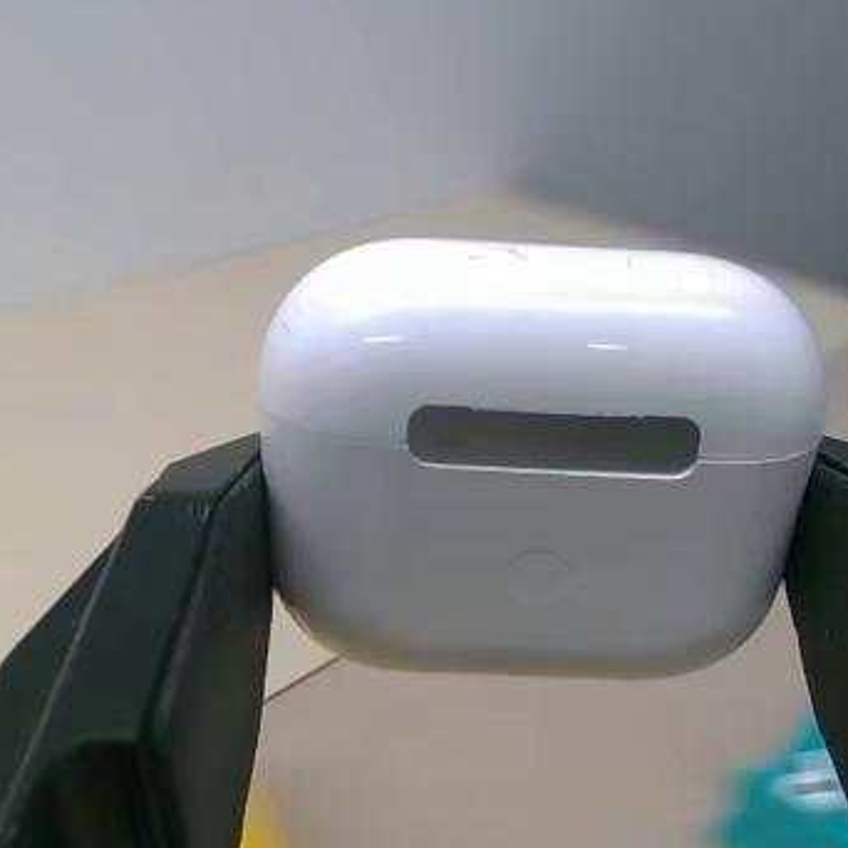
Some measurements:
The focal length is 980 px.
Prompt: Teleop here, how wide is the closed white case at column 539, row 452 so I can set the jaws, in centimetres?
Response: Roughly 4.7 cm.

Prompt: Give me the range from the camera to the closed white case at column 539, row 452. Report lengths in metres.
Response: Depth: 0.083 m.

